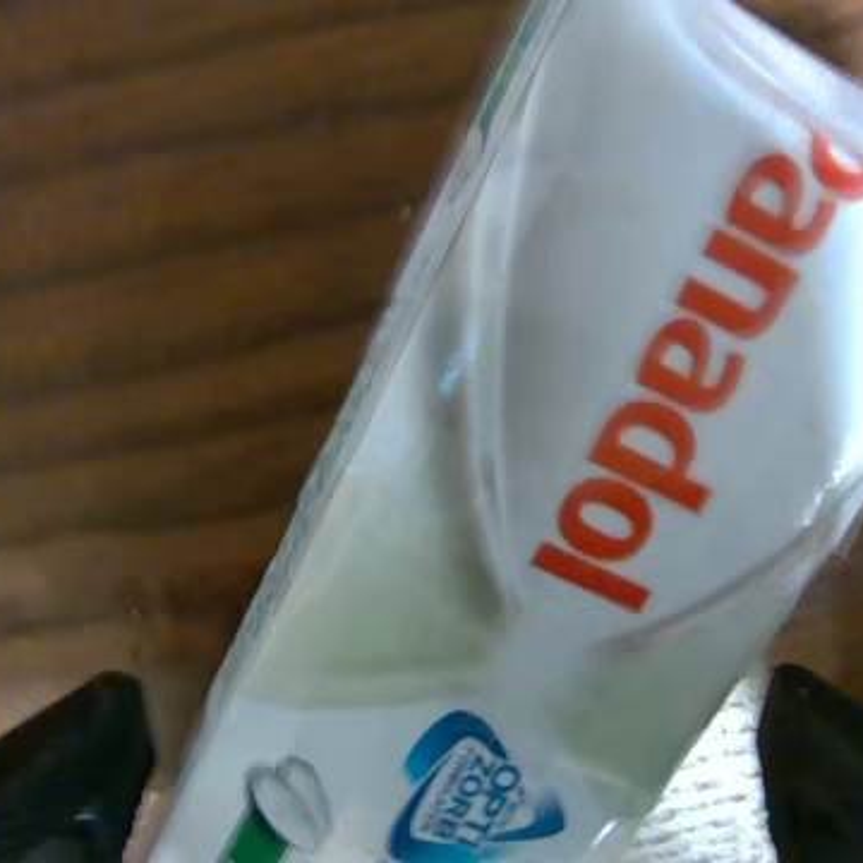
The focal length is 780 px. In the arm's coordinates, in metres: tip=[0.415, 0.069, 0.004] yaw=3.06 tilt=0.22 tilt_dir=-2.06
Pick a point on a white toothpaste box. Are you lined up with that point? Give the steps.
White toothpaste box: pixel (725, 240)
Spot straight below the gripper: (427, 708)
Gap right in the picture ≈ 0.023 m
Gap up in the picture ≈ 0.057 m
Picture right, in the arm's axes = (cos(yaw), sin(yaw)) = (cos(3.06), sin(3.06)) = (-0.997, 0.082)
Picture up, in the arm's axes = (-sin(yaw), cos(yaw)) = (-0.082, -0.997)
Move = gap right × picture right + gap up × picture up = 0.023 × (-0.997, 0.082) + 0.057 × (-0.082, -0.997) = (-0.028, -0.055) m
New position = tip + move = (0.415, 0.069) + (-0.028, -0.055) = (0.387, 0.014) m
Length of the move = √((-0.028)² + (-0.055)²) = 0.062 m
Lined up (within 0.02 m)? 0.062 ≥ 0.02, so no
